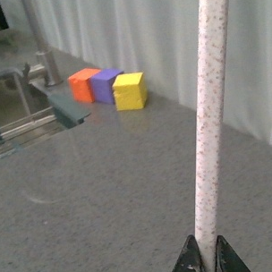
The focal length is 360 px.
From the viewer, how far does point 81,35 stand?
1115 millimetres

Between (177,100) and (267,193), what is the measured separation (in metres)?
0.365

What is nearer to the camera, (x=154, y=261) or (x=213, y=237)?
(x=213, y=237)

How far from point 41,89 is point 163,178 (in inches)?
23.24

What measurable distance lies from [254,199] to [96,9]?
0.686 metres

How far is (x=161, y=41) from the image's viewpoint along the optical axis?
77.1cm

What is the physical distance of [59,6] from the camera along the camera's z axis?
117.2 centimetres

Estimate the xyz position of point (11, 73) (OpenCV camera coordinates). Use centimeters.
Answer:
(-41.5, -20.6, 125.0)

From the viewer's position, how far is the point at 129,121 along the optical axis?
0.761m

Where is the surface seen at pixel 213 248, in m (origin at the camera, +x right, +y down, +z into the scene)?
(0.020, 0.028, 0.087)

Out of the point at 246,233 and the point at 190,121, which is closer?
the point at 246,233

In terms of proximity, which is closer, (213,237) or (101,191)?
(213,237)

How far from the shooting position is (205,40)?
0.250ft

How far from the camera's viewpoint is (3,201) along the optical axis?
599mm

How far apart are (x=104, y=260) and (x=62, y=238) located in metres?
0.082

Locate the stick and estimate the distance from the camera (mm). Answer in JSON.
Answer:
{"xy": [208, 109], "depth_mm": 79}

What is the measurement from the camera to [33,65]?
101.5cm

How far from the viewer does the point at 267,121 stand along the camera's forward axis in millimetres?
590
